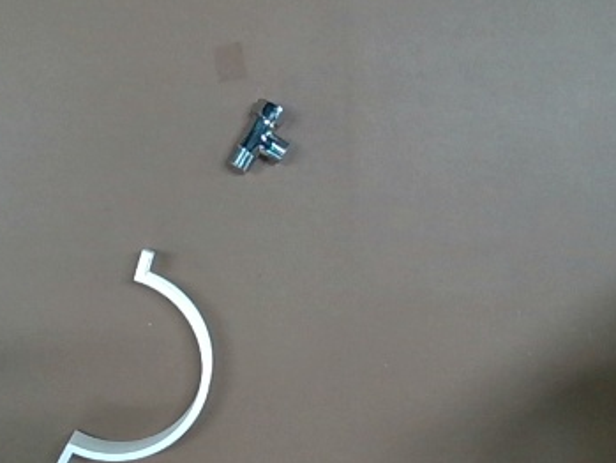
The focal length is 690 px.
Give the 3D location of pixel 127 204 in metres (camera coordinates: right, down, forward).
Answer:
(-0.149, -0.022, 0.553)

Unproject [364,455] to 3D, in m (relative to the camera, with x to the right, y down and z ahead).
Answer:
(0.047, 0.190, 0.580)

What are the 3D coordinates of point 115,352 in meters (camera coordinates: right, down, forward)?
(-0.161, 0.101, 0.557)

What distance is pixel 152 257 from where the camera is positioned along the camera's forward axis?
0.549 m

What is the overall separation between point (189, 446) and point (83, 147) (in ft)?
0.870

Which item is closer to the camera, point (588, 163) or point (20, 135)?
point (20, 135)

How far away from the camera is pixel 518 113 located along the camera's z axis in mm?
581

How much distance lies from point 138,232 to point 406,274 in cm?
22.5

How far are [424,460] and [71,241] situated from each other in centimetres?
35.0

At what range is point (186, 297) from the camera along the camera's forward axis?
548 mm

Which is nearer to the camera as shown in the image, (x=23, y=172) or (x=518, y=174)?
(x=23, y=172)

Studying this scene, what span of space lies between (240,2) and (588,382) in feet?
1.399

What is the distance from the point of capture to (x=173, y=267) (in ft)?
1.833

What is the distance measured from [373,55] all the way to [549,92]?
0.481 feet

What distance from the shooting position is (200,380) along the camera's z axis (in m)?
0.564

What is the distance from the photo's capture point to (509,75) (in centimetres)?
57.8

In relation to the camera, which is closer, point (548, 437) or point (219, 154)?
point (219, 154)

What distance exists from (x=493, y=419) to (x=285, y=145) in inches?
11.37

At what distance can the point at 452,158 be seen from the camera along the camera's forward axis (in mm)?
577

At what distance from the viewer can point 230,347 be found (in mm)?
566

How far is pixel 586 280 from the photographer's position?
0.592 m
